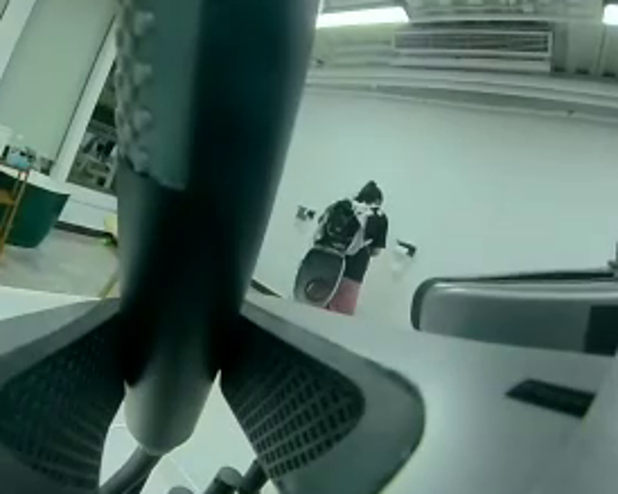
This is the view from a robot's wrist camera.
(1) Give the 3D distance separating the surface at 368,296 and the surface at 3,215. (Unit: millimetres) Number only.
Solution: 3193
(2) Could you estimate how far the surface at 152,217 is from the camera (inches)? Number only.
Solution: 2.6
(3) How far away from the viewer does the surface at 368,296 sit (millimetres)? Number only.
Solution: 3533
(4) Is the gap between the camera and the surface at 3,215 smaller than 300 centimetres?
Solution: yes
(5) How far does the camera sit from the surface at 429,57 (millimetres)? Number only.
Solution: 2770
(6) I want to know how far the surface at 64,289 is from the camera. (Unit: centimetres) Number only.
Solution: 185.2
